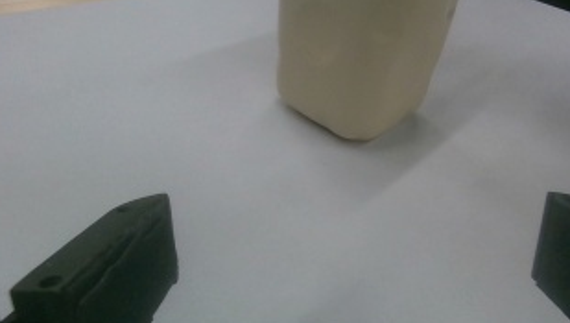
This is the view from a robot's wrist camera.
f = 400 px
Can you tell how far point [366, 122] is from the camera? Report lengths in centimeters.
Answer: 22.9 centimeters.
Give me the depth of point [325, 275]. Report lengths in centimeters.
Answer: About 17.3 centimeters from the camera.
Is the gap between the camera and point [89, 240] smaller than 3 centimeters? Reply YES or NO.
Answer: NO.
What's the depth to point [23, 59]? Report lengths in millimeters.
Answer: 291 millimeters, roughly.
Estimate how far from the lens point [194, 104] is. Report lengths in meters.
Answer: The depth is 0.266 meters.
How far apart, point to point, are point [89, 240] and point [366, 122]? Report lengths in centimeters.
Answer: Somewhere around 18.0 centimeters.
